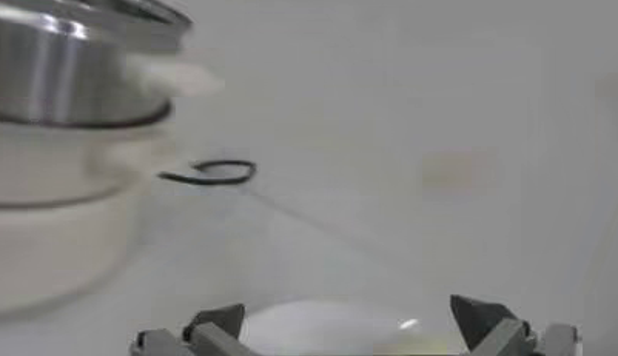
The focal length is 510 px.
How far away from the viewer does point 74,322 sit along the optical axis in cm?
36.0

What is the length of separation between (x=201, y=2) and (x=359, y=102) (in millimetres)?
253

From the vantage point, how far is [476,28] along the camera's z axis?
594mm

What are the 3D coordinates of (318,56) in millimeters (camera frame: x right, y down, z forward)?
(12, -156, 656)

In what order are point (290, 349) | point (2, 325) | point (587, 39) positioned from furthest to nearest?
point (587, 39) → point (290, 349) → point (2, 325)

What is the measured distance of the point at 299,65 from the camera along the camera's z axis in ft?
2.180

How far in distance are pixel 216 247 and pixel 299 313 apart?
0.114m

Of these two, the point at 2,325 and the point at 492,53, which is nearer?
the point at 2,325

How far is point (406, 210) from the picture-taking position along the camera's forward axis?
2.145ft

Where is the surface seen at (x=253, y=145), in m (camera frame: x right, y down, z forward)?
(-0.075, -0.044, 0.702)

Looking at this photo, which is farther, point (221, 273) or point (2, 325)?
point (221, 273)

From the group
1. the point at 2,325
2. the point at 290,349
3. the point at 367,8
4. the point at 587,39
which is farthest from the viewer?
the point at 367,8

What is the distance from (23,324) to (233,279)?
204 mm

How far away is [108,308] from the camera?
0.388 metres

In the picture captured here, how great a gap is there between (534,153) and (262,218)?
0.341 m

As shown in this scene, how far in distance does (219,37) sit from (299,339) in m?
0.419

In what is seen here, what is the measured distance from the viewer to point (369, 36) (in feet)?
2.078

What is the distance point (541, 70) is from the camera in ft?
1.899

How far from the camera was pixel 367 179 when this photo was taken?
66.2cm

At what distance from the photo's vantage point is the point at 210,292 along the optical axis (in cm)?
47.1

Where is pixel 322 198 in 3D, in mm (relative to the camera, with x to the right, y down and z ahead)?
(19, 27, 684)

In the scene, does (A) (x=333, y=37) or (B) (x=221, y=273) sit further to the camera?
(A) (x=333, y=37)

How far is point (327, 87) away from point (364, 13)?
10.1 cm
